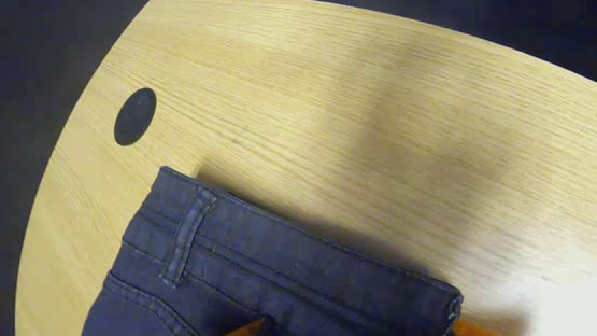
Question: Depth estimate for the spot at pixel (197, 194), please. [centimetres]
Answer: approximately 17.4 cm

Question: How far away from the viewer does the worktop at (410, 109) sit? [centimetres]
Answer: approximately 17.9 cm

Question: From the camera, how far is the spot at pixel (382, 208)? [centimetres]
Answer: approximately 16.8 cm

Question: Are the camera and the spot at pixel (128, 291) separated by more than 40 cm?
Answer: no

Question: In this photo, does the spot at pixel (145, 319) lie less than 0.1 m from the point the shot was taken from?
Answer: no

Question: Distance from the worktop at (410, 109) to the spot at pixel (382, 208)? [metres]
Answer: approximately 0.063 m

